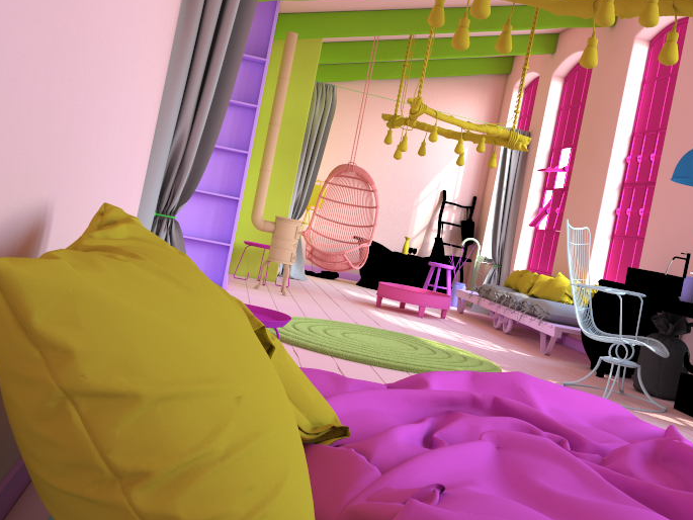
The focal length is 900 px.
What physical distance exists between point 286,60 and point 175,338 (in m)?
8.65

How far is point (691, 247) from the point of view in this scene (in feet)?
26.1

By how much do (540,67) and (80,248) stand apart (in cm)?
1238

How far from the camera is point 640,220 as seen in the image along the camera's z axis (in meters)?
9.49

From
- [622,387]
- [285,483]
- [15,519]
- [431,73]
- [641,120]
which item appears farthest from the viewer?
[431,73]

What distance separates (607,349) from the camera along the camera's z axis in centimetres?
778

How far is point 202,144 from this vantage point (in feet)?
14.7

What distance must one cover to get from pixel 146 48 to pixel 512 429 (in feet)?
6.34

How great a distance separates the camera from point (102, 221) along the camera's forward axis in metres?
1.93

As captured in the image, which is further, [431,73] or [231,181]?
[431,73]

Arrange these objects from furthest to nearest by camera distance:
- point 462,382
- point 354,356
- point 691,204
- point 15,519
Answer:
point 691,204
point 354,356
point 462,382
point 15,519

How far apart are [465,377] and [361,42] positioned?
9.86 metres

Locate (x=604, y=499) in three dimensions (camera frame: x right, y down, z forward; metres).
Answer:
(0.59, 0.55, 2.05)

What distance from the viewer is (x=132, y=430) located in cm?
125

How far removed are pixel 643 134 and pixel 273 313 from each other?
279 inches

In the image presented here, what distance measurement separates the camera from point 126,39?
111 inches

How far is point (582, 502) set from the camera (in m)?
1.92

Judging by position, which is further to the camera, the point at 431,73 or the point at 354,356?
the point at 431,73

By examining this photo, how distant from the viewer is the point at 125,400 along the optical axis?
125 centimetres

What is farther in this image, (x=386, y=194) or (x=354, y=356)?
(x=386, y=194)

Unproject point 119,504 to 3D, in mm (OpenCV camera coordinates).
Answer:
(-315, 340, 1263)

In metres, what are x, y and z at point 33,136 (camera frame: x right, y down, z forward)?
(-0.63, -0.25, 1.83)

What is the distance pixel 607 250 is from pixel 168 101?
700 cm
